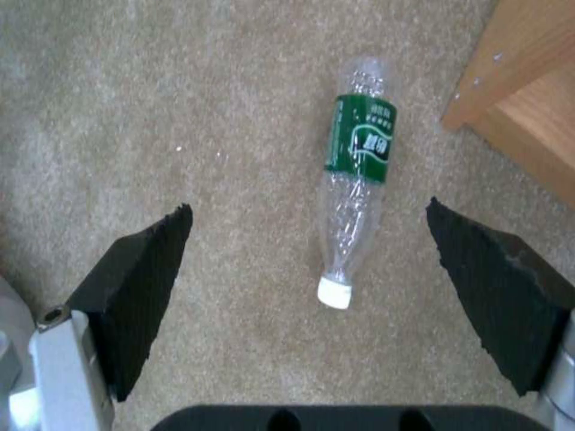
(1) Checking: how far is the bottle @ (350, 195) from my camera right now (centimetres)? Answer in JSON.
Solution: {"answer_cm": 27.5}
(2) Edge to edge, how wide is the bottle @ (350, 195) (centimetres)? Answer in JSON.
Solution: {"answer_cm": 5.9}
